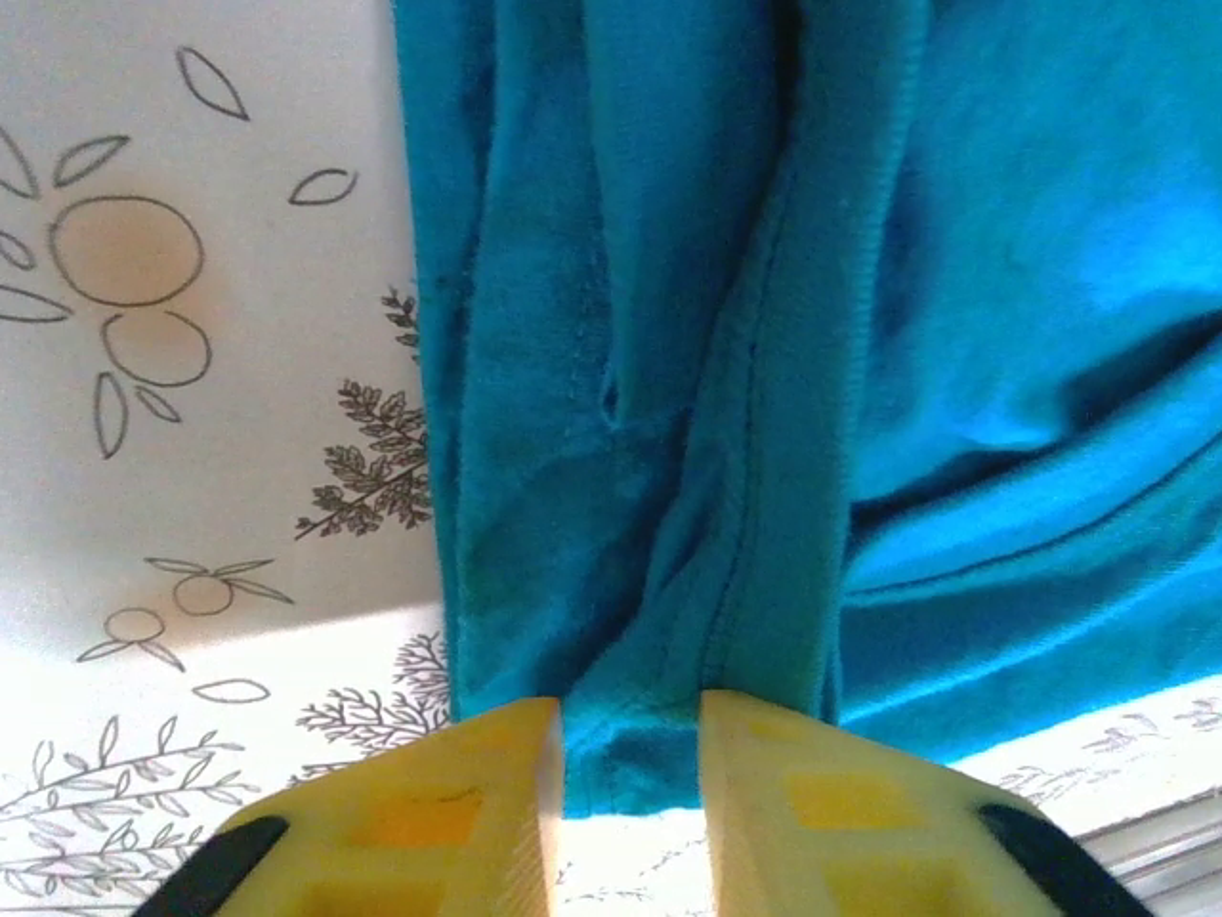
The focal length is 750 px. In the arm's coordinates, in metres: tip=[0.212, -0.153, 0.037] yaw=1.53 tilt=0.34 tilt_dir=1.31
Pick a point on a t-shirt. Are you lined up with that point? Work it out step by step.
T-shirt: pixel (993, 287)
Where the gripper would land: (609, 681)
Error right in the picture ≈ 0.047 m
Error up in the picture ≈ 0.050 m
Picture right, in the arm's axes = (cos(yaw), sin(yaw)) = (cos(1.53), sin(1.53)) = (0.041, 0.999)
Picture up, in the arm's axes = (-sin(yaw), cos(yaw)) = (-0.999, 0.041)
Move = error right × picture right + error up × picture up = 0.047 × (0.041, 0.999) + 0.050 × (-0.999, 0.041) = (-0.048, 0.049) m
New position = tip + move = (0.212, -0.153) + (-0.048, 0.049) = (0.164, -0.104) m
Distance to move = √((-0.048)² + 0.049²) = 0.069 m
Lined up (within 0.02 m)? 0.069 ≥ 0.02, so no
